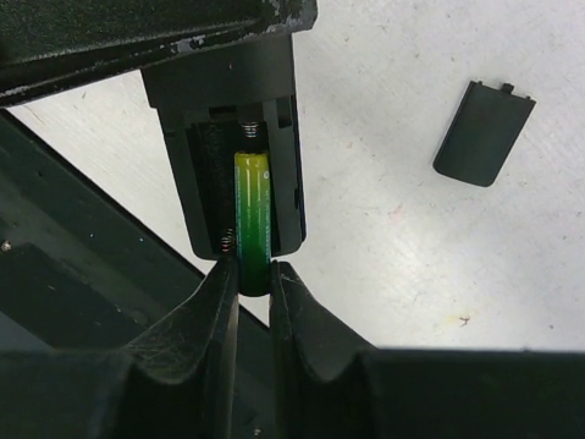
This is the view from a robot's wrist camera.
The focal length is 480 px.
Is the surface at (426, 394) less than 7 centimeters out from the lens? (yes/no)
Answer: Yes.
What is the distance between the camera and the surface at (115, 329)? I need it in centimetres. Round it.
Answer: Approximately 36 centimeters.
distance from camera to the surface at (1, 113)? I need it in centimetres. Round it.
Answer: Approximately 28 centimeters.
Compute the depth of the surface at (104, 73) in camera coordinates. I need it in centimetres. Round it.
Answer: Approximately 10 centimeters.
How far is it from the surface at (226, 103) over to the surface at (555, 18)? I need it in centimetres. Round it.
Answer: Approximately 22 centimeters.
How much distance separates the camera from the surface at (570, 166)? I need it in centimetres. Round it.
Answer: Approximately 30 centimeters.
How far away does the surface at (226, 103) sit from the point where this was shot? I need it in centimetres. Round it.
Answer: Approximately 12 centimeters.
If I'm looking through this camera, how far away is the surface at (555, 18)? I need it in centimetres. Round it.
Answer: Approximately 26 centimeters.
